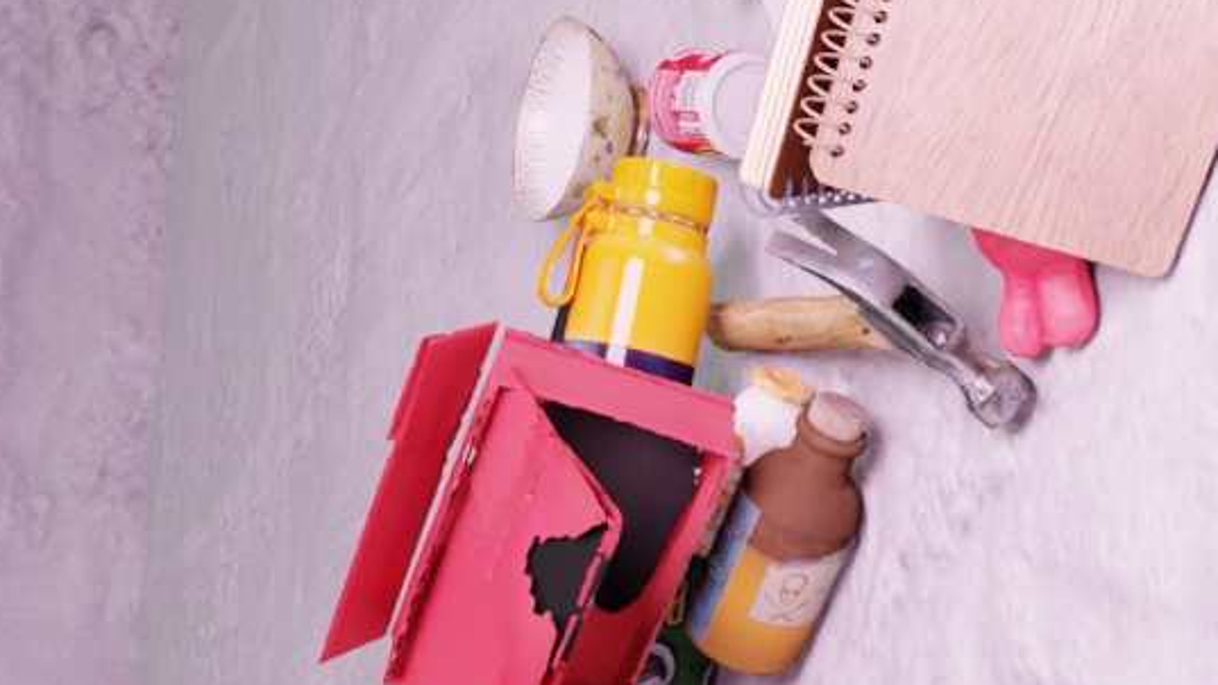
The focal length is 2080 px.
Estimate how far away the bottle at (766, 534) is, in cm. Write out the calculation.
Edge pixels: (848, 396), (730, 671)
Actual size: about 15.7 cm
Size in pixels = sqrt((848 - 730)^2 + (671 - 396)^2) = 299 px
Depth = focal length * actual size / size in pixels = 2080 * 15.7 / 299 = 109.2 cm
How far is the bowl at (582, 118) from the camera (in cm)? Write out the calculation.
Edge pixels: (577, 18), (545, 221)
Actual size: about 14.2 cm
Size in pixels = sqrt((577 - 545)^2 + (221 - 18)^2) = 206 px
Depth = focal length * actual size / size in pixels = 2080 * 14.2 / 206 = 143.4 cm
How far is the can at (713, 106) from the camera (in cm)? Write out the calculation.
Edge pixels: (643, 104), (759, 104)
Actual size: about 7.0 cm
Size in pixels = 759 - 643 = 116 px
Depth = focal length * actual size / size in pixels = 2080 * 7.0 / 116 = 125.5 cm
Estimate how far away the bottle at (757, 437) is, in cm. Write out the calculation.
Edge pixels: (785, 369), (704, 557)
Actual size: about 11.4 cm
Size in pixels = sqrt((785 - 704)^2 + (557 - 369)^2) = 205 px
Depth = focal length * actual size / size in pixels = 2080 * 11.4 / 205 = 115.7 cm
